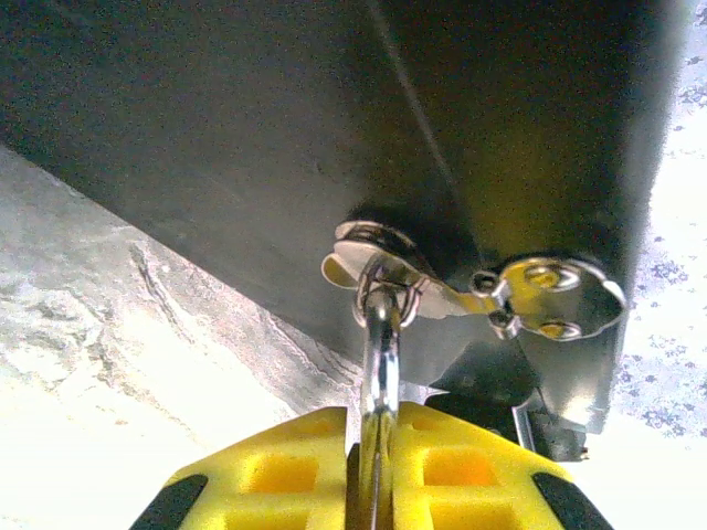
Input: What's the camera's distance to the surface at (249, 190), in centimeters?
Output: It's roughly 6.6 centimeters from the lens.
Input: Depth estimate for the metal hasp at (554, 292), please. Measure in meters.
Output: 0.063 meters.
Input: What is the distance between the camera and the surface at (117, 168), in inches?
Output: I'd say 2.7 inches.
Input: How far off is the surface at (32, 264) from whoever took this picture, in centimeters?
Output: It's 7.3 centimeters away.
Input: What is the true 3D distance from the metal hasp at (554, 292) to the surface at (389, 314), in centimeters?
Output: I'd say 2.4 centimeters.
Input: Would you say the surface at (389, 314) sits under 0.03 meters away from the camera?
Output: no
